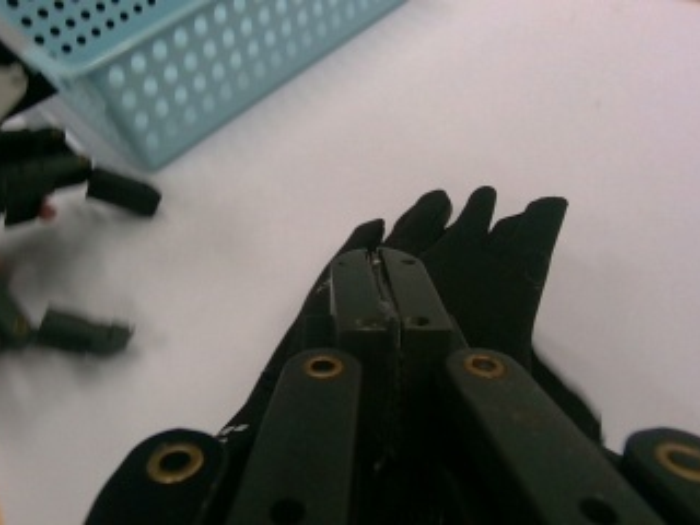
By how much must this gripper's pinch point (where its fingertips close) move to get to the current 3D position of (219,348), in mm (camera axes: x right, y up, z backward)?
(-68, -36, -118)

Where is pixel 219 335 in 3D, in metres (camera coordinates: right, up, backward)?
(-0.065, -0.037, -0.235)

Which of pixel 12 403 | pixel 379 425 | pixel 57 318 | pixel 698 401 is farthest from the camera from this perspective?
pixel 12 403

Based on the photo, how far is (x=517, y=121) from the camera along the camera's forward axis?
11.54 inches

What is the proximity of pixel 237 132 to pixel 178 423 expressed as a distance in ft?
0.656

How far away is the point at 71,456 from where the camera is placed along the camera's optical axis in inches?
8.23

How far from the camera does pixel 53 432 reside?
217 mm

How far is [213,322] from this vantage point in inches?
9.45

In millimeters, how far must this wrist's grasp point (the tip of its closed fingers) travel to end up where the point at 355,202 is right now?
166

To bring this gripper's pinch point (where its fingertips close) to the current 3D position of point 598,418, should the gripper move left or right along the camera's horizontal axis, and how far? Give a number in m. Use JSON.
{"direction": "right", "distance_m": 0.092}

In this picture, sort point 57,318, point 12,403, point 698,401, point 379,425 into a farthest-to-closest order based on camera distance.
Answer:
1. point 12,403
2. point 57,318
3. point 698,401
4. point 379,425

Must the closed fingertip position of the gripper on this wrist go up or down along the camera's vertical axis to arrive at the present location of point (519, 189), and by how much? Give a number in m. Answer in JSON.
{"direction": "up", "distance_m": 0.046}

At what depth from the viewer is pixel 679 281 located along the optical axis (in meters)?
0.217

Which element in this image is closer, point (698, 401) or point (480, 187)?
point (698, 401)

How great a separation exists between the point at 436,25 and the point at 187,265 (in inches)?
10.43

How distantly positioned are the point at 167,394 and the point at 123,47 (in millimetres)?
191

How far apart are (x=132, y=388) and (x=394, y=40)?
30.4 centimetres

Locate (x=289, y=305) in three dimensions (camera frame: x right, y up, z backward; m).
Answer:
(-0.031, -0.022, -0.240)

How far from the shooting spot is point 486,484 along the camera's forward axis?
5.8cm

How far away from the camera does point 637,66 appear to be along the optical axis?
30.6 centimetres

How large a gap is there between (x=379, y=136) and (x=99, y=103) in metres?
0.170

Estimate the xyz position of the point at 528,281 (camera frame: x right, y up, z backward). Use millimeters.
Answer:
(70, -7, -189)

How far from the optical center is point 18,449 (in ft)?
0.702

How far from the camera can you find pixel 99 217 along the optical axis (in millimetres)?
297

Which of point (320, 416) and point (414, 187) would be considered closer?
point (320, 416)

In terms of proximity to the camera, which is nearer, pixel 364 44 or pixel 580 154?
pixel 580 154
